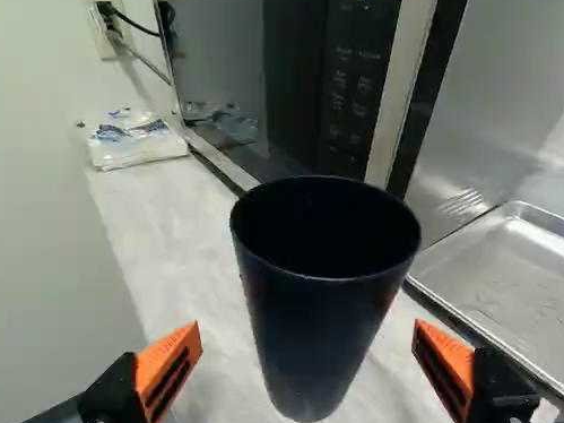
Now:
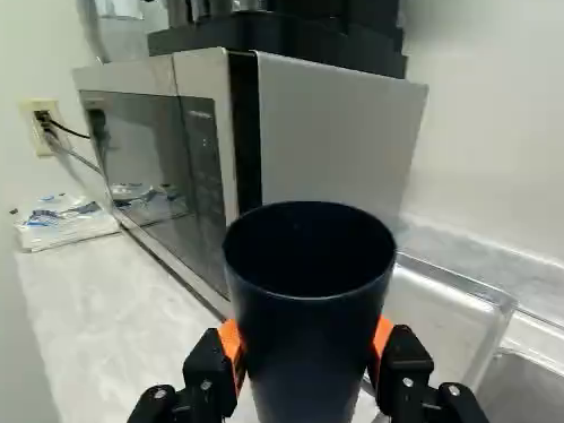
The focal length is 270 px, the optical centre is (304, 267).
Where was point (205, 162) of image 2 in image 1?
[359, 28]
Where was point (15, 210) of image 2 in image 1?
[81, 124]
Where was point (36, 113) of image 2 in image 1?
[98, 5]
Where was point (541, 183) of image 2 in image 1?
out of view
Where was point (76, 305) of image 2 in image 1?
[155, 231]
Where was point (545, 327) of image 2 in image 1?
out of view
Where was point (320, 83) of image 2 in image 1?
out of view
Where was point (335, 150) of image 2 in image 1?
[531, 32]
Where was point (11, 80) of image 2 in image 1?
out of view
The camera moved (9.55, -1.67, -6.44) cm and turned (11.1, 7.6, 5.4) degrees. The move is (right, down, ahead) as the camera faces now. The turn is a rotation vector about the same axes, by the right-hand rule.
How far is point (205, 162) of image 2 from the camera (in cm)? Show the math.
Match in image 1: (359, 28)
Lens distortion: small
Corrected for the turn = (359, 28) rotated by (-11.1, -7.6, -5.4) degrees = (301, 109)
Parallax in x = 301 - 205 = 96 px
Pixels from centre = 301 - 304 = -3 px
Depth = (focal length · move right - pixels from centre · move ahead) / parallax = (270 · 9.55 - (-3) · (-6.44)) / 96 = (2578.5 - 19.32) / 96 = 2559.18 / 96 = 26.7 cm
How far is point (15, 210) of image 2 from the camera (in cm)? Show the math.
Match in image 1: (81, 124)
Lens distortion: too large to triangulate
Estimated depth ≈ 58.7 cm
